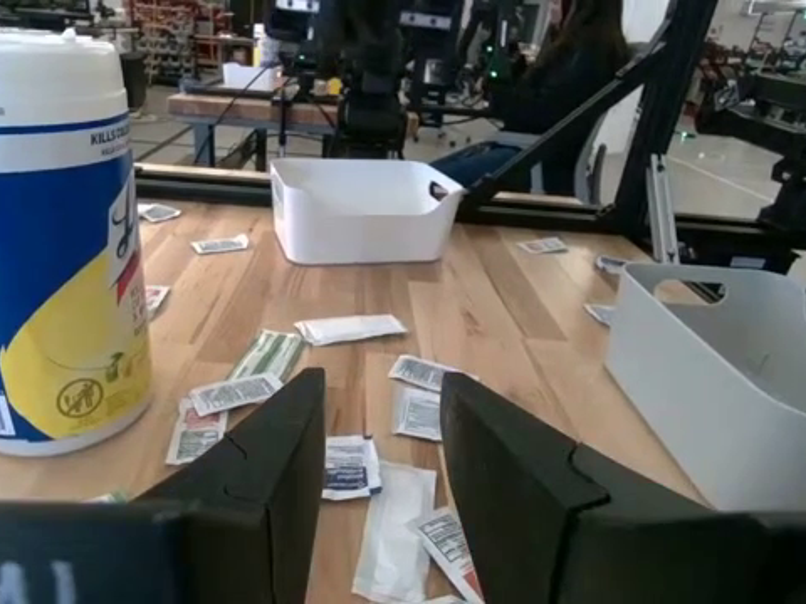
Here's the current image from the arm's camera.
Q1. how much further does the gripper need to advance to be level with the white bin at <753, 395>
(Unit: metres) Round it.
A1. I'd say 0.14 m.

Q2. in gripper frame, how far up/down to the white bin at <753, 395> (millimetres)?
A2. Move the gripper 78 mm down.

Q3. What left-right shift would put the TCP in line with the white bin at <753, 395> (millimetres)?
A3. Best guess: 194 mm right.

